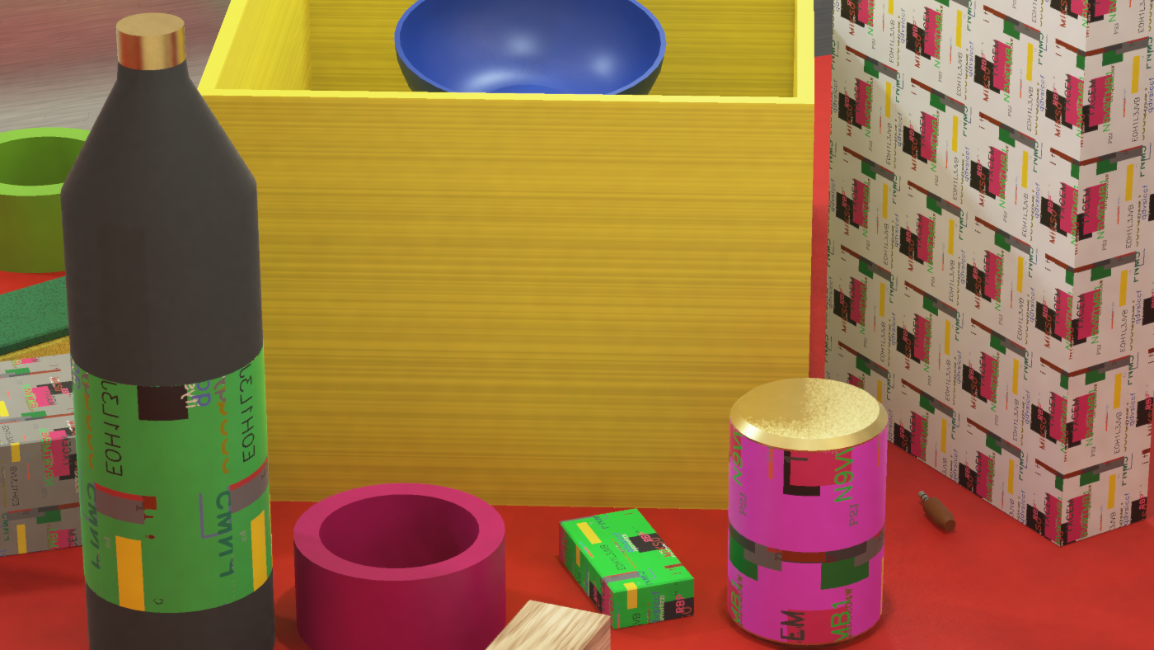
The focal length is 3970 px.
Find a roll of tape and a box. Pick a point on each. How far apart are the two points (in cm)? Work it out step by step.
Roll of tape: at (400, 570), depth ≈ 184.5 cm
Box: at (626, 568), depth ≈ 190.3 cm
Gap across the image ≈ 10.6 cm
Depth gap = 190.3 − 184.5 = 5.8 cm
Straight-line distance = √(gap across the image² + depth gap²) = √(10.6² + 5.8²) = 12.1 cm
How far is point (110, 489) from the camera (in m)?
1.81
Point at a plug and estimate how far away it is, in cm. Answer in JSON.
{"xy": [937, 512], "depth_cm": 198.2}
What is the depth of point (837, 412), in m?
1.85
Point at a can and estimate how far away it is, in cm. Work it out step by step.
Pixel: (806, 512)
Opposite edges: (728, 511), (884, 514)
Size in the image = √((884 − 728)² + (514 − 511)²) = 156 px
Physical size ≈ 7.3 cm
Depth = focal length × physical size / size in the image = 3970 × 7.3 / 156 = 185.8 cm
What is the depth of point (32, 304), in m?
2.17
